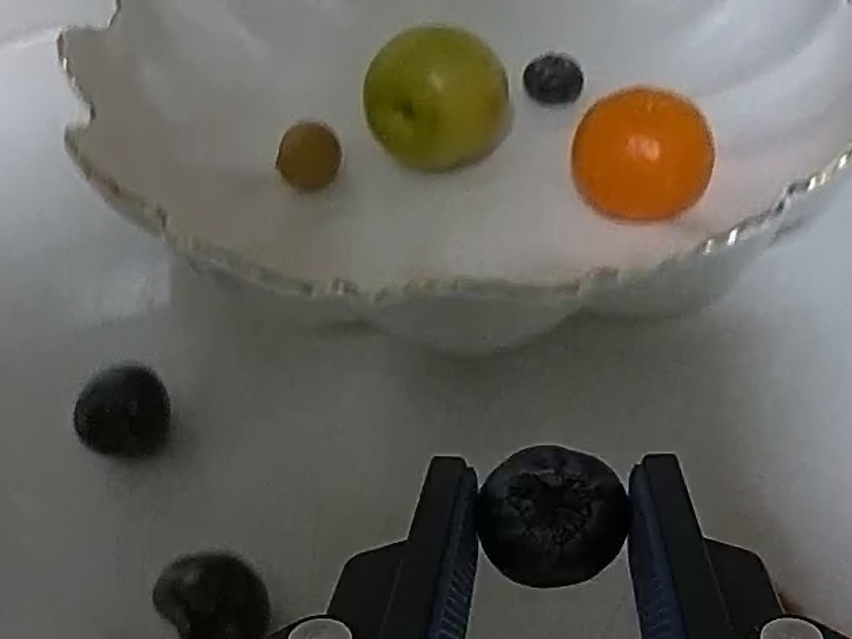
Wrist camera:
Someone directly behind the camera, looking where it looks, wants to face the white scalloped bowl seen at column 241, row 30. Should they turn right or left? left
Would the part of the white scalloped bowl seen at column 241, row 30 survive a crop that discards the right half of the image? yes
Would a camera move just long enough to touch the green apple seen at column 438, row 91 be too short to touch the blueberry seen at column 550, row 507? no
